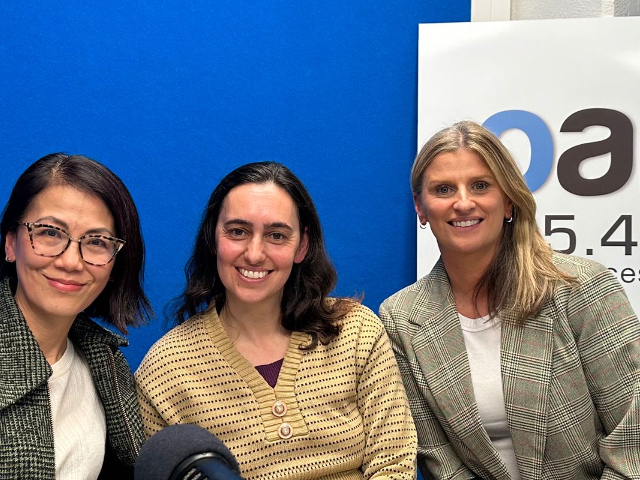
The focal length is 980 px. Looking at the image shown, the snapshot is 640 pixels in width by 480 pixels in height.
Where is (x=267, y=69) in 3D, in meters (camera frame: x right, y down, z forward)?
(-0.15, -0.48, 2.81)

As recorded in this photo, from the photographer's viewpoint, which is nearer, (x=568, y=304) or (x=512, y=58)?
(x=568, y=304)

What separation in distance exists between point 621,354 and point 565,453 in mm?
243

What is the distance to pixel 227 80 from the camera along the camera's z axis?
2735 millimetres

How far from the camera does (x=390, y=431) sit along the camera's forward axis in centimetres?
194

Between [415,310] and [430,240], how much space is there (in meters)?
0.91

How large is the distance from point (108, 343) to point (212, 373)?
21 cm

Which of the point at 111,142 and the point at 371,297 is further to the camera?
the point at 371,297

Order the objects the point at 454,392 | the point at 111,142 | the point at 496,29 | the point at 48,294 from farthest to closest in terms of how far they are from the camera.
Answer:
the point at 496,29 > the point at 111,142 > the point at 454,392 > the point at 48,294

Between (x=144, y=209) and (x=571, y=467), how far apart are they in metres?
1.29

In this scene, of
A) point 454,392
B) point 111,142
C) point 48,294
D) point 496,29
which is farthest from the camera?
point 496,29

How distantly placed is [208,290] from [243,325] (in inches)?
4.1

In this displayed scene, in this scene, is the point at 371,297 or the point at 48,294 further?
the point at 371,297

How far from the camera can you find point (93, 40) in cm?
251

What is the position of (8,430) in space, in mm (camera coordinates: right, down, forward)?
(-511, 313, 1604)

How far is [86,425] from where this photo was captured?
1.74 metres

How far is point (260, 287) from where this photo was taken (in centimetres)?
191

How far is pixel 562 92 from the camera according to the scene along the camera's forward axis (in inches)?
120

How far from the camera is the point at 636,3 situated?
3.16m

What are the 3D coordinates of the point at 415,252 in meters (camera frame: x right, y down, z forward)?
(0.31, 0.04, 3.17)

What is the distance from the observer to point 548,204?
3071 mm

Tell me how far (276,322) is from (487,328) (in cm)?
46

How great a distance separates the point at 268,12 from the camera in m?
2.79
